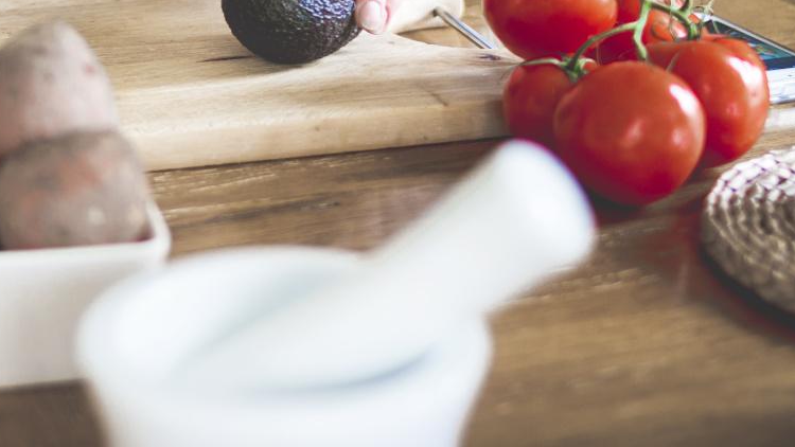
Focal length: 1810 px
[INFO] direct distance pixel [632, 125]–the white pestle @ [413, 284]: 10.3 in
[INFO] Euclidean the avocado @ [288, 9]–pixel [578, 148]: 7.5 in
[INFO] depth at the red tomato @ [631, 131]: 31.5 in
[INFO] the white pestle observed depth: 22.5 in
[INFO] the avocado depth value: 36.9 in
